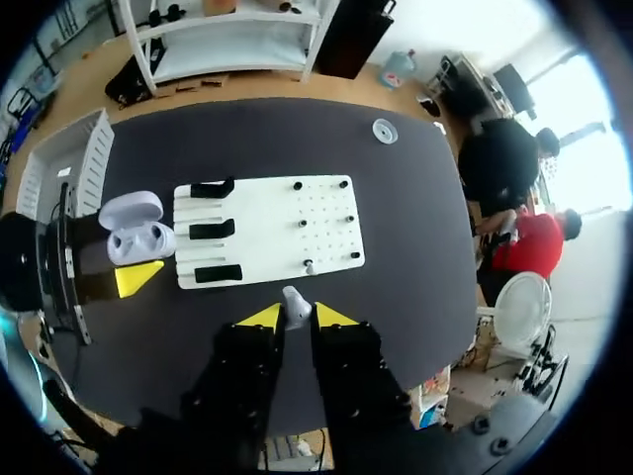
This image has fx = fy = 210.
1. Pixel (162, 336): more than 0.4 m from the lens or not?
no
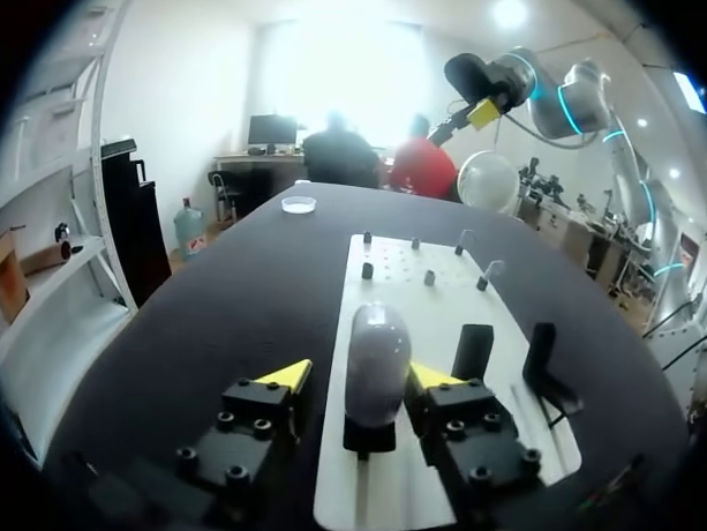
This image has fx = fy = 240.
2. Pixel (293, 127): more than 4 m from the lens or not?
no
